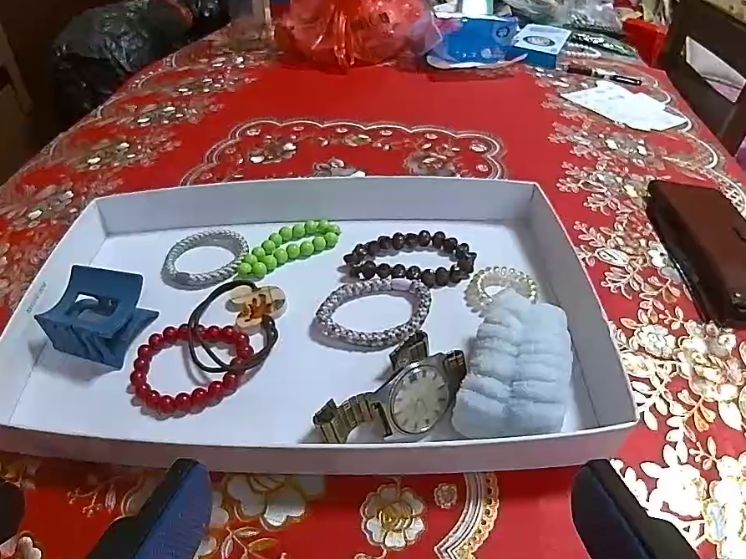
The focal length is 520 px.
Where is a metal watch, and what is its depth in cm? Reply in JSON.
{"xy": [409, 396], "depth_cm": 23.1}
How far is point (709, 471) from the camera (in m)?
0.222
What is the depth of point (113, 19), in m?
0.748
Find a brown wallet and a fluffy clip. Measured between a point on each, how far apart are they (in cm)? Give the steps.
Brown wallet: pixel (718, 262), depth ≈ 31.3 cm
Fluffy clip: pixel (518, 371), depth ≈ 22.1 cm
Offset across the image ≈ 19.4 cm
Depth offset = 31.3 − 22.1 = 9.2 cm
Straight-line distance = √(offset across the image² + depth offset²) = √(19.4² + 9.2²) = 21.5 cm
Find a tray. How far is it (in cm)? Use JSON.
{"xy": [296, 454], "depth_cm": 21.2}
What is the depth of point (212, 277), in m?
0.315
